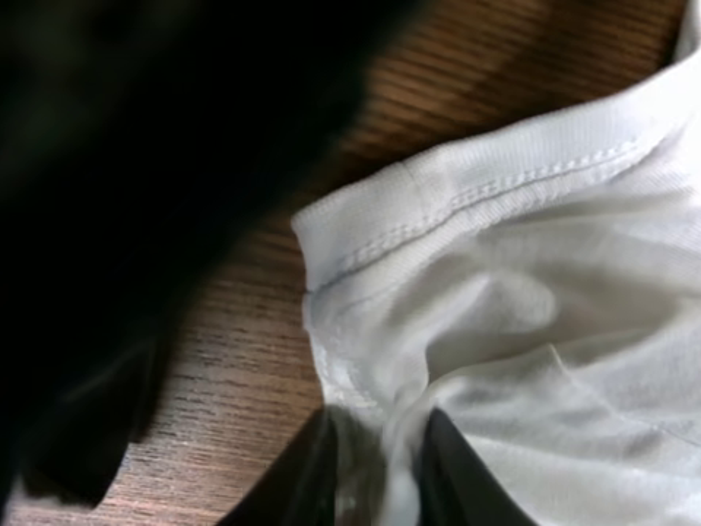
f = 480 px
The camera is separated from the surface at [365, 474] by 9.4 centimetres.
The camera depth at the surface at [257, 370] is 9.8 centimetres.
The z-distance from the camera to the surface at [470, 393] is 9.7 centimetres.
From the viewpoint of this photo, the surface at [310, 425] is 8.4 centimetres away.
